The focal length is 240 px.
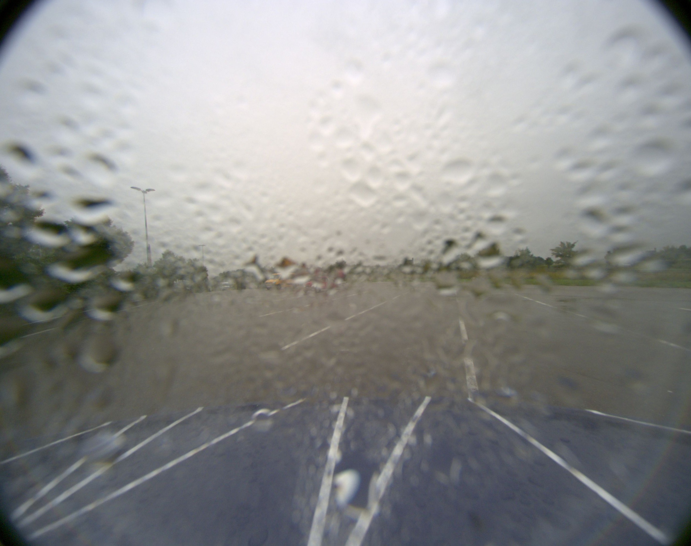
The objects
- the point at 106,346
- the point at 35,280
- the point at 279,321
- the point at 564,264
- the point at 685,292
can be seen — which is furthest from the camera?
the point at 564,264

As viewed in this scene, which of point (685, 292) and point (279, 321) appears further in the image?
point (685, 292)

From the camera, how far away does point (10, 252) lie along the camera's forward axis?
8961mm

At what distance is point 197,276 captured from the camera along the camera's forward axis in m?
40.2

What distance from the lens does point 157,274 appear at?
78.0ft

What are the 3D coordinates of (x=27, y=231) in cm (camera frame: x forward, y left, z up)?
(957, 1259, 173)

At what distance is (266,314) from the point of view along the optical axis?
1086 cm

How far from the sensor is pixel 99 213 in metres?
15.8

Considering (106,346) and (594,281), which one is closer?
(106,346)

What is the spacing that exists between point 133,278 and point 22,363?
57.1 feet

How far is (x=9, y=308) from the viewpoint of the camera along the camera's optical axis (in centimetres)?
916

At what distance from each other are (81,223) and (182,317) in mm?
11870

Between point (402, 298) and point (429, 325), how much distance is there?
789cm

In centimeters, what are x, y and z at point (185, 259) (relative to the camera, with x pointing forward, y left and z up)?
(3531, 2346, 239)

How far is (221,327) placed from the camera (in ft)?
26.9

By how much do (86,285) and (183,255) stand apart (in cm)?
2413

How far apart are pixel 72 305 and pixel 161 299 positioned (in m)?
8.06

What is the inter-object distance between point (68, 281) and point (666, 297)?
2911cm

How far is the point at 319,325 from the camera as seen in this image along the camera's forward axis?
8.04 meters

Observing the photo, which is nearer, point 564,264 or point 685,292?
point 685,292

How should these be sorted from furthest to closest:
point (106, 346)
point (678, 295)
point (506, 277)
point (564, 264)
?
point (564, 264) > point (506, 277) > point (678, 295) > point (106, 346)

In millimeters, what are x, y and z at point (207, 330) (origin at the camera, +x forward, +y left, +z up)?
(7852, 4522, -1763)

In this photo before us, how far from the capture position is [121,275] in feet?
59.3
